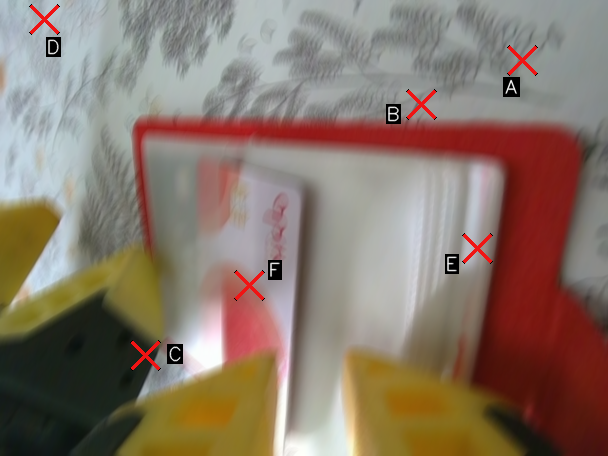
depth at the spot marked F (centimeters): 12.0
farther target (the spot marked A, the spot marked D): spot marked D
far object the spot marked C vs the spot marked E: spot marked C
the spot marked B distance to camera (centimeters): 8.5
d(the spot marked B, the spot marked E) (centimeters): 3.5
